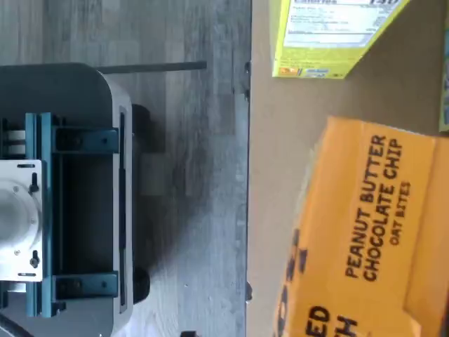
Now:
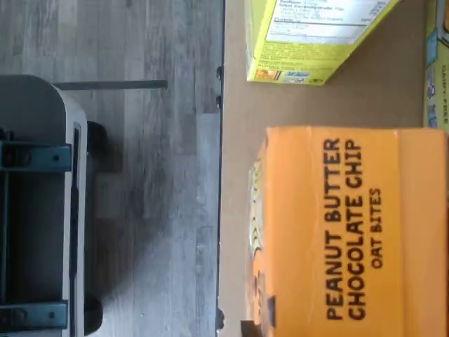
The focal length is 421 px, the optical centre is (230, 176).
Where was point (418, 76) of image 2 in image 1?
[436, 68]
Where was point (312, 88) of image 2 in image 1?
[333, 82]
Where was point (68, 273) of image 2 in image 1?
[118, 247]
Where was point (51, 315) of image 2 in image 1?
[103, 284]
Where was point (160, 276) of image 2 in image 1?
[202, 250]
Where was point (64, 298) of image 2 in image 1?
[114, 269]
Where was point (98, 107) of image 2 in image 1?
[141, 90]
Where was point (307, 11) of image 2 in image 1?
[316, 25]
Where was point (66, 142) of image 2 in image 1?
[113, 125]
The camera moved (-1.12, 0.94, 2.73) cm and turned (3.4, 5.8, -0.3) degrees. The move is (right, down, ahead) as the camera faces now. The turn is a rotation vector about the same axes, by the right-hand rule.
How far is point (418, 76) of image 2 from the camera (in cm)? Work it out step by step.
In image 1: (436, 68)
Lens distortion: small
With the camera's turn undone = (436, 68) rotated by (-3.4, -5.8, 0.3) degrees = (384, 99)
Disparity in x = 384 − 418 = -34 px
Pixels from centre = 384 − 230 = 154 px
Depth = (focal length × move right − pixels from centre × move ahead) / disparity = (421 × (-1.12) − 154 × 2.73) / (-34) = (-471.52 − 420.42) / (-34) = -891.94 / (-34) = 26.2 cm
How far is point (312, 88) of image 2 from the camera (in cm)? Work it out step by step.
In image 1: (333, 82)
Lens distortion: small
With the camera's turn undone = (333, 82) rotated by (-3.4, -5.8, 0.3) degrees = (288, 110)
Disparity in x = 288 − 312 = -24 px
Pixels from centre = 288 − 230 = 58 px
Depth = (focal length × move right − pixels from centre × move ahead) / disparity = (421 × (-1.12) − 58 × 2.73) / (-24) = (-471.52 − 158.34) / (-24) = -629.86 / (-24) = 26.2 cm
